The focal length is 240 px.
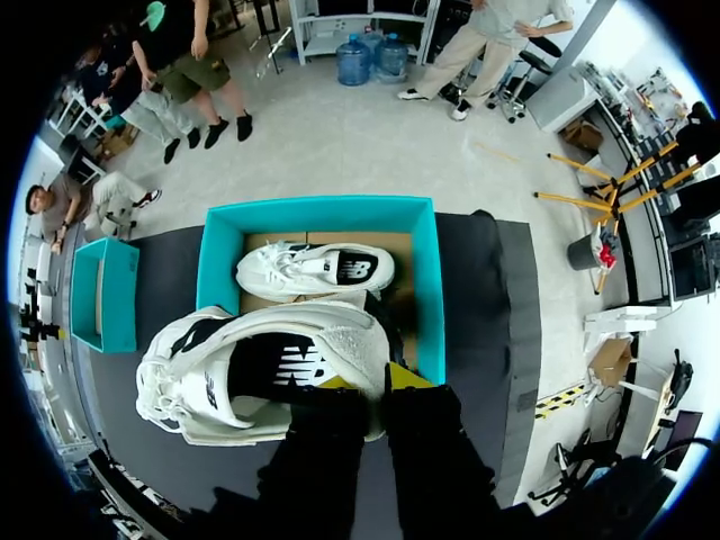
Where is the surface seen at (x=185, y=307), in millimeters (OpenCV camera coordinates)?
(-449, 72, 413)

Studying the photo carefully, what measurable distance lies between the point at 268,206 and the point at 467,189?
4.545 feet

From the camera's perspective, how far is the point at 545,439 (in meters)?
1.106

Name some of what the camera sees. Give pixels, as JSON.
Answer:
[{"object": "shoe", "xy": [253, 372]}]

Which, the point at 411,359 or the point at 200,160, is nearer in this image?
the point at 411,359

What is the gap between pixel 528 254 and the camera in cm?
49.1

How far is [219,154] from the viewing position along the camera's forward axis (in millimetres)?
1324

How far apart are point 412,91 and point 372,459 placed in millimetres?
2158

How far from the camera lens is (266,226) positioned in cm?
40.8

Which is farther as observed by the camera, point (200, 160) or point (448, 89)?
point (448, 89)

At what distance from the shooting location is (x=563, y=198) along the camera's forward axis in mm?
1274

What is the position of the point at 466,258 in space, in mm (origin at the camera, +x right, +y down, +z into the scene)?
(185, -39, 471)

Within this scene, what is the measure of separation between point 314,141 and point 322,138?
5.6 centimetres

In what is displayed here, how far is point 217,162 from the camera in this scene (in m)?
1.312

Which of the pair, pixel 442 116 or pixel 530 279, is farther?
pixel 442 116

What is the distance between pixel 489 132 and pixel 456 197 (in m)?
0.832

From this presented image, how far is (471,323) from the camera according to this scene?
45.0 centimetres

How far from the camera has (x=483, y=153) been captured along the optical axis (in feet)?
4.824
